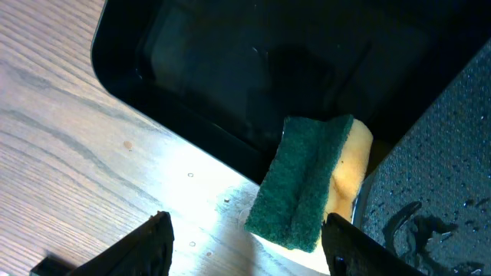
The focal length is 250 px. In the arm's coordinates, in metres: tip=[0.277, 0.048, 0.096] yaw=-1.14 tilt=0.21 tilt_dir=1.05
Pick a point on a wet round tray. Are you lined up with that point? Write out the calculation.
Wet round tray: pixel (444, 169)
Going straight down, the gripper lands at: (263, 142)
Offset right in the image ≈ 0.136 m
Offset up in the image ≈ -0.012 m
Image right, in the arm's axes = (cos(yaw), sin(yaw)) = (cos(-1.14), sin(-1.14)) = (0.418, -0.909)
Image up, in the arm's axes = (-sin(yaw), cos(yaw)) = (0.909, 0.418)
Move = offset right · image right + offset up · image up = 0.136 · (0.418, -0.909) + (-0.012) · (0.909, 0.418) = (0.046, -0.129) m
Target = tip + move = (0.277, 0.048) + (0.046, -0.129) = (0.323, -0.081) m
Length of the move = √(0.046² + (-0.129)²) = 0.137 m
Lined up (within 0.02 m)? 0.137 ≥ 0.02, so no
